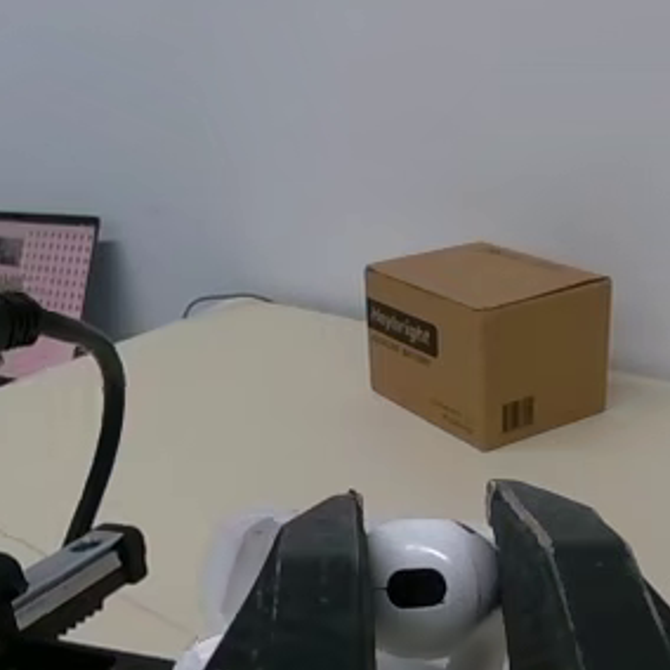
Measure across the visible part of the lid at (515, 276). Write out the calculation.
Physical size ≈ 13.9 cm
Edges: (383, 276), (595, 276)
Size in the image = 595 − 383 = 212 px
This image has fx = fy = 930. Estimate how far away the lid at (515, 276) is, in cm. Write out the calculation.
Distance = focal length × physical size / size in the image = 930 × 13.9 / 212 = 61.0 cm
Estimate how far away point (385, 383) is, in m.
0.654
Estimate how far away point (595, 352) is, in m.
0.578
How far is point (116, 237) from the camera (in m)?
0.972
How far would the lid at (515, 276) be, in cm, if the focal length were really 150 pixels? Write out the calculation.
Distance = focal length × physical size / size in the image = 150 × 13.9 / 212 = 9.8 cm
